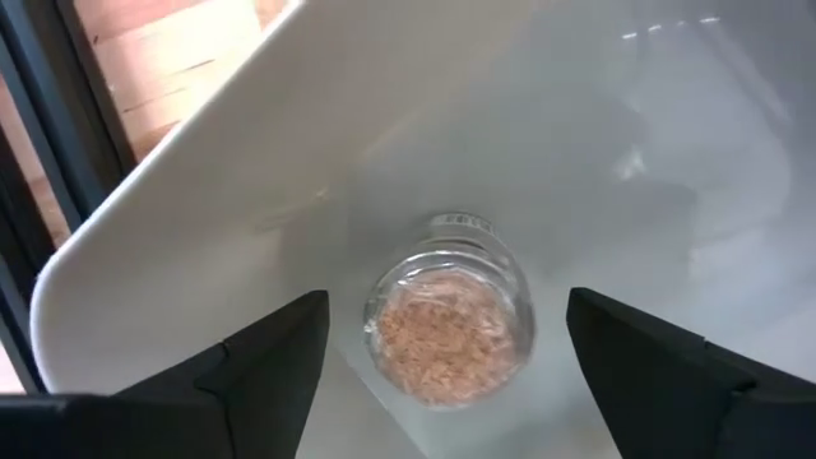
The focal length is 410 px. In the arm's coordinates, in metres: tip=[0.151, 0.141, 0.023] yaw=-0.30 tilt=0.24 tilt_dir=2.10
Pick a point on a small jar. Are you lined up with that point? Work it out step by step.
Small jar: at (449, 330)
Going straight down, the gripper lands at: (449, 305)
Error right in the image ≈ 0.002 m
Error up in the image ≈ 0.003 m
Image right, in the arm's axes = (cos(yaw), sin(yaw)) = (cos(-0.30), sin(-0.30)) = (0.955, -0.296)
Image up, in the arm's axes = (-sin(yaw), cos(yaw)) = (0.296, 0.955)
Move = error right × image right + error up × image up = 0.002 × (0.955, -0.296) + 0.003 × (0.296, 0.955) = (0.003, 0.002) m
New position = tip + move = (0.151, 0.141) + (0.003, 0.002) = (0.154, 0.143) m
Length of the move = √(0.003² + 0.002²) = 0.004 m
Lined up (within 0.02 m)? 0.004 < 0.02, so yes
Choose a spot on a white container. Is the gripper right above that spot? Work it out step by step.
White container: at (590, 120)
Going straight down, the gripper lands at: (449, 305)
Error right in the image ≈ 0.040 m
Error up in the image ≈ 0.050 m
Image right, in the arm's axes = (cos(yaw), sin(yaw)) = (cos(-0.30), sin(-0.30)) = (0.955, -0.296)
Image up, in the arm's axes = (-sin(yaw), cos(yaw)) = (0.296, 0.955)
Move = error right × image right + error up × image up = 0.040 × (0.955, -0.296) + 0.050 × (0.296, 0.955) = (0.053, 0.036) m
New position = tip + move = (0.151, 0.141) + (0.053, 0.036) = (0.204, 0.177) m
Length of the move = √(0.053² + 0.036²) = 0.064 m
Lined up (within 0.02 m)? 0.064 ≥ 0.02, so no
